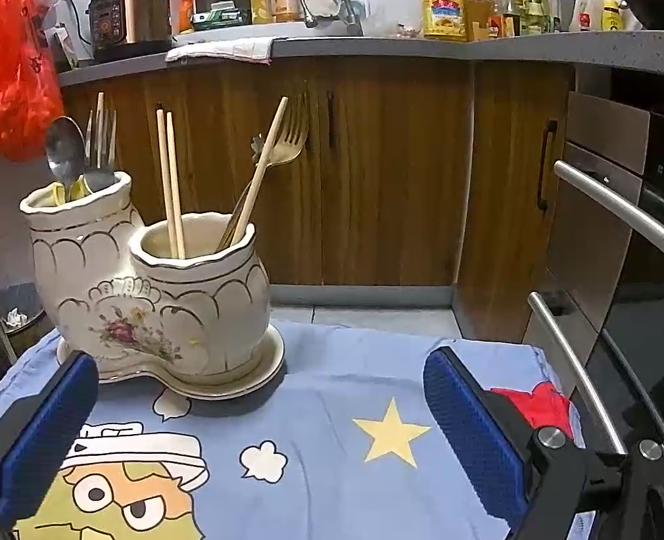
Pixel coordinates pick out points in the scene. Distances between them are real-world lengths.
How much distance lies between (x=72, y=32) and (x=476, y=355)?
4.676ft

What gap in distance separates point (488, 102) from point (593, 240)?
51.4 centimetres

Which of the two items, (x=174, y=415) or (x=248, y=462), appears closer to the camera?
(x=248, y=462)

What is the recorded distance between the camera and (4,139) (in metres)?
0.687

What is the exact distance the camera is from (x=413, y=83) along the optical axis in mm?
951

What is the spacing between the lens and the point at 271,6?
134.4cm

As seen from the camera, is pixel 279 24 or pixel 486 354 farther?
pixel 279 24

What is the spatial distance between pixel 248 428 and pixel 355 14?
4.676ft

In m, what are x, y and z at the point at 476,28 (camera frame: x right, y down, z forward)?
(0.548, -0.818, 1.176)

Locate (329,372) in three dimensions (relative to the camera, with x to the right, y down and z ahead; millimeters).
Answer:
(0, 78, 302)

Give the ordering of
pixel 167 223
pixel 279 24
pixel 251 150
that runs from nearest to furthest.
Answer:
1. pixel 167 223
2. pixel 251 150
3. pixel 279 24

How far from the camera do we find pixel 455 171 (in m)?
1.058

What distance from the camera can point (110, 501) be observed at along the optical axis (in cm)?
19.1

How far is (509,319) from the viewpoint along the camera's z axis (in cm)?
78.9

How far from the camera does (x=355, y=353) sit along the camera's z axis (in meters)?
0.324

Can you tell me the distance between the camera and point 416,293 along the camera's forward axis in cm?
125.4

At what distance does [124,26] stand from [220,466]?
4.033ft

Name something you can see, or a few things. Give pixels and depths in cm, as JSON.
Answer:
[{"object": "cloth-covered table", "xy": [394, 404], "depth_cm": 27.7}, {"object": "holder", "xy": [157, 298], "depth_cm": 22.7}]
